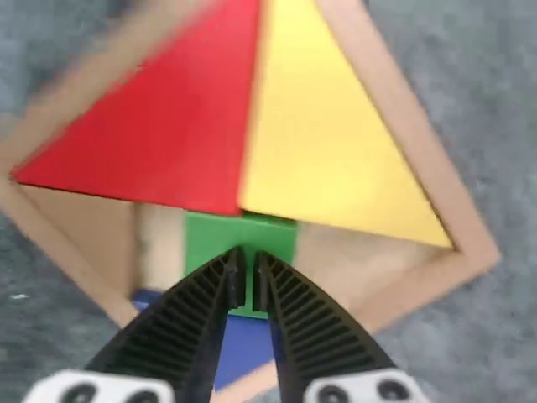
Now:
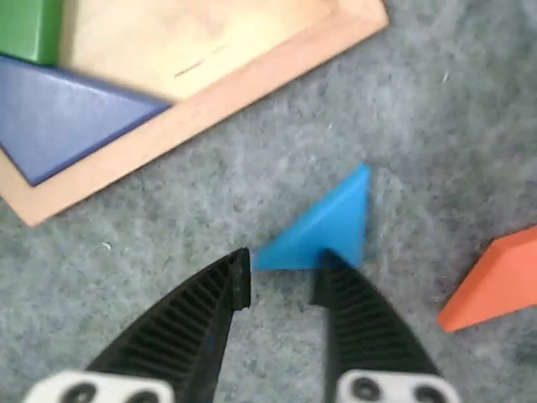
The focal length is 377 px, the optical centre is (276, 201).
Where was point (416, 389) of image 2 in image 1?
on the gripper
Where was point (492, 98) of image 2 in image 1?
[510, 336]
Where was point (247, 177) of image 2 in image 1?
hidden
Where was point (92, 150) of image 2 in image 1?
hidden
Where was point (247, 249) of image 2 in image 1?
on the gripper
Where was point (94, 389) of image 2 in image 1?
on the gripper
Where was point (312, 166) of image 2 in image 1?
hidden
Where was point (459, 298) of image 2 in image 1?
out of view
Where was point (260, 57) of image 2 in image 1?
hidden
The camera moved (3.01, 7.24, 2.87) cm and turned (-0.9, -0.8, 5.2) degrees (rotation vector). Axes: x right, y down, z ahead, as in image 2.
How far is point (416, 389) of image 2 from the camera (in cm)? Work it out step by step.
Match in image 1: it moves with the camera, so can't triangulate
Depth: about 7.3 cm
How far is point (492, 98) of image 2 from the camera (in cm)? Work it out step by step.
Match in image 1: (510, 336)
Lens distortion: small
With the camera's turn undone = (510, 336) rotated by (0.9, 0.8, -5.2) degrees = (527, 309)
Disparity in y = 309 - 98 = 211 px
Pixels from centre = 309 - 201 = 108 px
Depth = (focal length * move down - pixels from centre * move ahead) / disparity = (377 * 7.24 - 108 * 2.87) / 211 = (2729.48 - 309.96) / 211 = 2419.52 / 211 = 11.5 cm
